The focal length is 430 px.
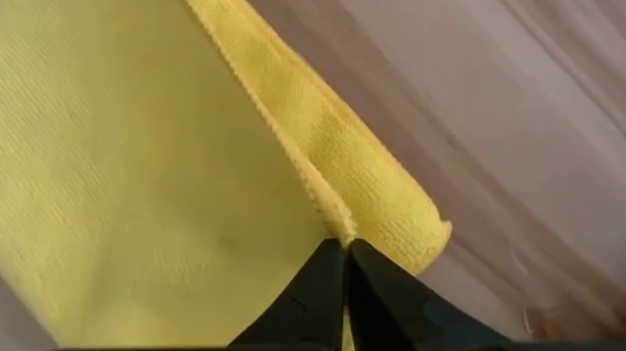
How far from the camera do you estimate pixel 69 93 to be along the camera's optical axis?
17.5 cm

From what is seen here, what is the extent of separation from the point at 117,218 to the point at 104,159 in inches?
0.99

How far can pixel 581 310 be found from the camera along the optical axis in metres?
0.178

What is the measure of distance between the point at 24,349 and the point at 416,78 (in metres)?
0.207

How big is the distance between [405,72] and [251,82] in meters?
0.064

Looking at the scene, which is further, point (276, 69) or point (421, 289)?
point (276, 69)

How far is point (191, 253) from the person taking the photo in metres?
0.175

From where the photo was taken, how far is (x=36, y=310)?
0.176m

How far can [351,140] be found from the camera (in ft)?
0.527

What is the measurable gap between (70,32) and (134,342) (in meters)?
0.132

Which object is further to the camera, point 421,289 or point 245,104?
point 245,104

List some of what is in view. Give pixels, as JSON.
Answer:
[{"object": "doubled hem", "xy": [385, 204]}]

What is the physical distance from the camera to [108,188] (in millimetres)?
175

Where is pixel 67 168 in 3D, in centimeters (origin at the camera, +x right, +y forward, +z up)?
(-10.2, 17.5, 0.3)

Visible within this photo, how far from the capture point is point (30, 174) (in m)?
0.175

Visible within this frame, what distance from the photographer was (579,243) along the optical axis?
7.00 inches

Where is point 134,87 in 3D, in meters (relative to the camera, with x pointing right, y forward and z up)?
(-0.073, 0.174, 0.036)
